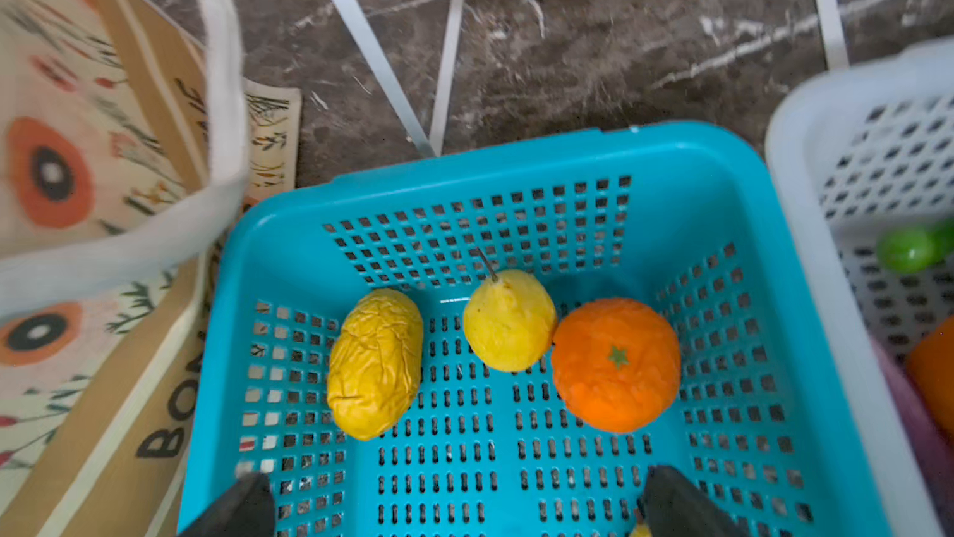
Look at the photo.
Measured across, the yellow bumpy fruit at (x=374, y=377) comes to 0.053m.
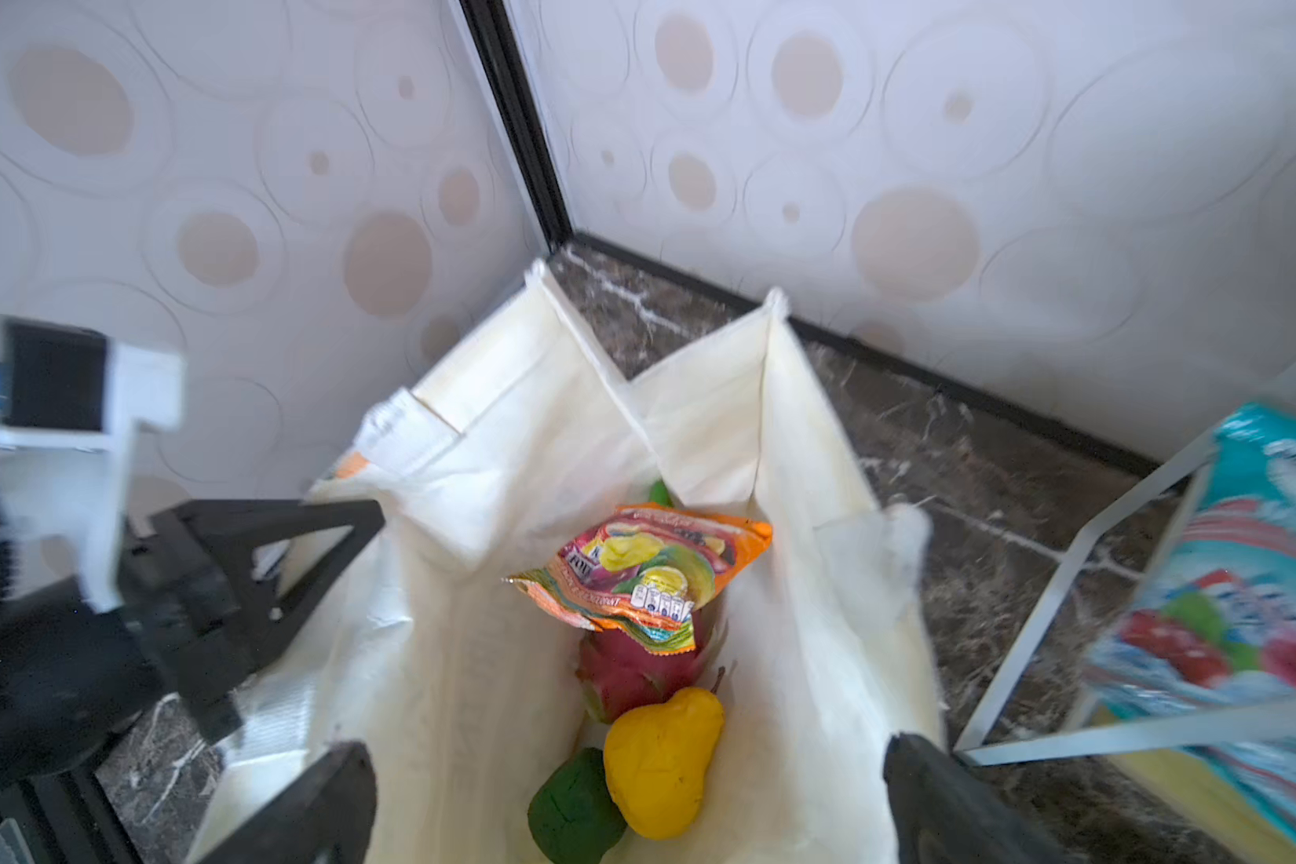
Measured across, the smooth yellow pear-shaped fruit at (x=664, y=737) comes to 0.064m.
